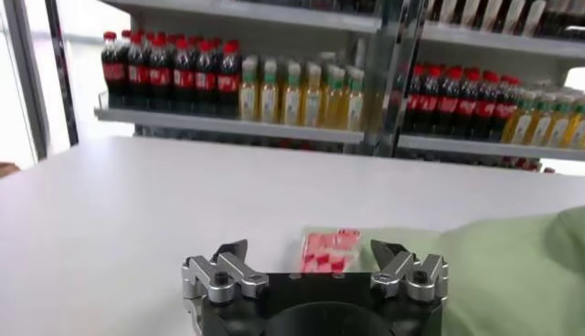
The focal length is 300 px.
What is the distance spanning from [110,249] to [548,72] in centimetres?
181.2

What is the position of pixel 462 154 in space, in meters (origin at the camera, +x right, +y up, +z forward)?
(0.746, 0.079, 1.321)

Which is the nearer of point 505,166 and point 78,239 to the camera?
point 78,239

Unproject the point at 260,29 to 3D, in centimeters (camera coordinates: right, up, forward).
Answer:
(-13.1, 57.6, 121.2)

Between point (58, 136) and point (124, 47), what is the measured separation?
111.1 cm

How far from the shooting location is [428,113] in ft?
3.429

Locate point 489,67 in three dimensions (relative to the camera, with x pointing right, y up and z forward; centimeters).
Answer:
(87.8, 47.0, 133.2)

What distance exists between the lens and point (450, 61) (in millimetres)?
1303

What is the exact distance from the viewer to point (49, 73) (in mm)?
1569

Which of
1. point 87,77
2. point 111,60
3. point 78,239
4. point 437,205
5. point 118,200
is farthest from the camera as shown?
point 87,77

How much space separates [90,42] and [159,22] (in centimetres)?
55.1

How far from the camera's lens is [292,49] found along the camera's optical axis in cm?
125.6

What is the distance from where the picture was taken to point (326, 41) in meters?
1.254

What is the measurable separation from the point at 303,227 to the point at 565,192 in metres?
0.496

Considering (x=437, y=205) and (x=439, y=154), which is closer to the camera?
(x=437, y=205)

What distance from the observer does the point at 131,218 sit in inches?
12.20

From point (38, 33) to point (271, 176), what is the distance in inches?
69.79

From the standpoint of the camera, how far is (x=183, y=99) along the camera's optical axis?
989 mm

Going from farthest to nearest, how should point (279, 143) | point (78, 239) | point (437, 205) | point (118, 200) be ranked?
point (279, 143) > point (437, 205) > point (118, 200) > point (78, 239)

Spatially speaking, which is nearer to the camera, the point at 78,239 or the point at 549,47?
the point at 78,239

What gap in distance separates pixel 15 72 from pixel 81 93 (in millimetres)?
358

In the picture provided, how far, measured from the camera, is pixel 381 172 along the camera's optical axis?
50.7cm

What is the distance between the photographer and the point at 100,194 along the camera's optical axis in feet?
1.133
